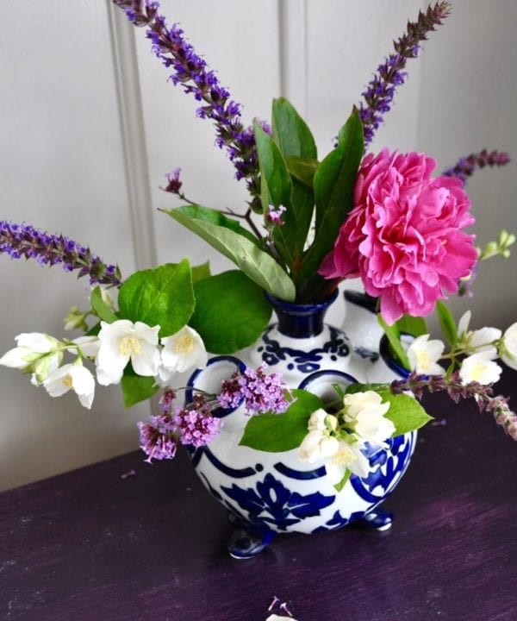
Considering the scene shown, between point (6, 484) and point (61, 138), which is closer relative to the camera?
point (61, 138)

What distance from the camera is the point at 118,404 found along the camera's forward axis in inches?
31.0

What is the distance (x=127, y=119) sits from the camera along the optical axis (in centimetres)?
66

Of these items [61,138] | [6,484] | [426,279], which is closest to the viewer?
[426,279]

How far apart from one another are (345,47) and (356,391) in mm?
387

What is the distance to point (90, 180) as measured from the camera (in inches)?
26.4

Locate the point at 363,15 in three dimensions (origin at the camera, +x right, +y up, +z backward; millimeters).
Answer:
(106, 299, -705)

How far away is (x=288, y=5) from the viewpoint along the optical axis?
660mm

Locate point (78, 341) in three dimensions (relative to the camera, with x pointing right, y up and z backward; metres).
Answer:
(-0.13, -0.02, -0.51)

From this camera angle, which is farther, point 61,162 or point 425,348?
point 61,162

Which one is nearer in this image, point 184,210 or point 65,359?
point 184,210

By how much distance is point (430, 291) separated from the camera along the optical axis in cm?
46

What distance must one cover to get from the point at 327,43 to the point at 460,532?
486 mm

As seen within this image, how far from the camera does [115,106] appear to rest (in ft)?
2.14

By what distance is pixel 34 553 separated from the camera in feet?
2.03

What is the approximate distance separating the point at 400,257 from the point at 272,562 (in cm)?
30

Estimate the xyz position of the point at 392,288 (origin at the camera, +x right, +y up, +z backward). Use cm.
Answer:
(9, 1, -46)

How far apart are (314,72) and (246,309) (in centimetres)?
30

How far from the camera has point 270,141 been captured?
0.48 meters

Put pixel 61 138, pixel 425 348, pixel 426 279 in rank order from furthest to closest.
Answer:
pixel 61 138 → pixel 425 348 → pixel 426 279

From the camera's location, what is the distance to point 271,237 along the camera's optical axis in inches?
18.8

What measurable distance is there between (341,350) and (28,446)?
0.40 meters

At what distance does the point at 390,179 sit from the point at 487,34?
43 cm
